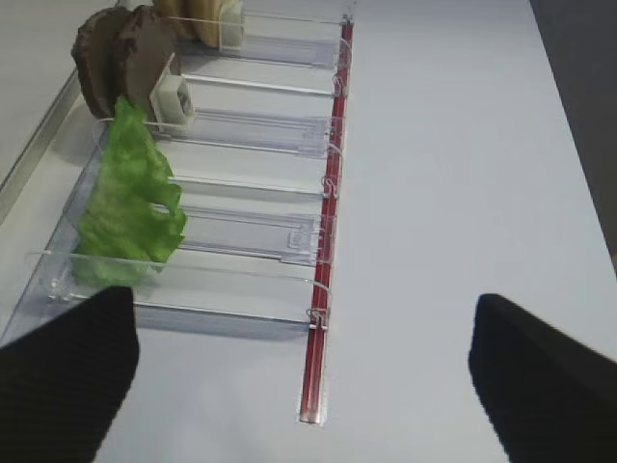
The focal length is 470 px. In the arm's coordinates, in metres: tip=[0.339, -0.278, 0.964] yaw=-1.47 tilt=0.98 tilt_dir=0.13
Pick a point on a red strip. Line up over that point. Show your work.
Red strip: at (315, 349)
Where the gripper would land: (322, 436)
Error right in the picture: about -0.004 m
Error up in the picture: about 0.049 m
Picture right, in the arm's axes = (cos(yaw), sin(yaw)) = (cos(-1.47), sin(-1.47)) = (0.101, -0.995)
Picture up, in the arm's axes = (-sin(yaw), cos(yaw)) = (0.995, 0.101)
Move = error right * picture right + error up * picture up = -0.004 * (0.101, -0.995) + 0.049 * (0.995, 0.101) = (0.048, 0.009) m
Target = tip + move = (0.339, -0.278) + (0.048, 0.009) = (0.387, -0.269) m
Distance to move = sqrt(0.048^2 + 0.009^2) = 0.049 m
Lined up before the move (within 0.02 m)? 0.049 >= 0.02, so no
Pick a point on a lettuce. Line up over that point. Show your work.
Lettuce: at (120, 226)
Where the gripper would land: (322, 436)
Error right in the picture: about -0.119 m
Error up in the picture: about 0.107 m
Picture right, in the arm's axes = (cos(yaw), sin(yaw)) = (cos(-1.47), sin(-1.47)) = (0.101, -0.995)
Picture up, in the arm's axes = (-sin(yaw), cos(yaw)) = (0.995, 0.101)
Move = error right * picture right + error up * picture up = -0.119 * (0.101, -0.995) + 0.107 * (0.995, 0.101) = (0.094, 0.129) m
Target = tip + move = (0.339, -0.278) + (0.094, 0.129) = (0.433, -0.149) m
Distance to move = sqrt(0.094^2 + 0.129^2) = 0.160 m
Lined up before the move (within 0.02 m)? 0.160 >= 0.02, so no
